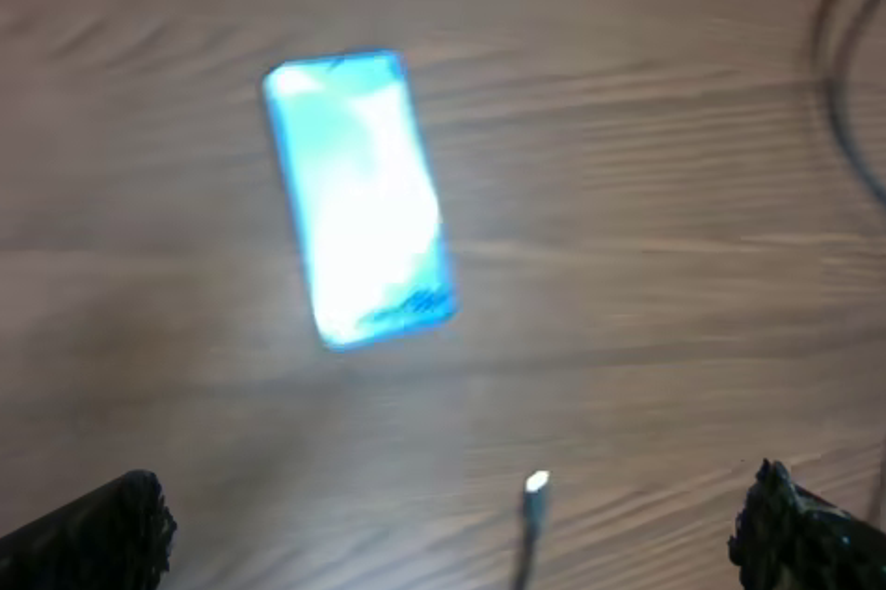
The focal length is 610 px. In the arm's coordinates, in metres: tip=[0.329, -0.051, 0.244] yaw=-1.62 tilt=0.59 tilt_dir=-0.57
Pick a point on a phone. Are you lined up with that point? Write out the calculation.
Phone: pixel (337, 95)
Where the gripper would land: (320, 370)
Gap right in the image: about 0.006 m
Gap up in the image: about 0.151 m
Image right, in the arm's axes = (cos(yaw), sin(yaw)) = (cos(-1.62), sin(-1.62)) = (-0.049, -0.999)
Image up, in the arm's axes = (-sin(yaw), cos(yaw)) = (0.999, -0.049)
Move = gap right * image right + gap up * image up = 0.006 * (-0.049, -0.999) + 0.151 * (0.999, -0.049) = (0.151, -0.013) m
New position = tip + move = (0.329, -0.051) + (0.151, -0.013) = (0.480, -0.064) m
Distance to move = sqrt(0.151^2 + (-0.013)^2) = 0.152 m
Lined up (within 0.02 m)? 0.152 >= 0.02, so no
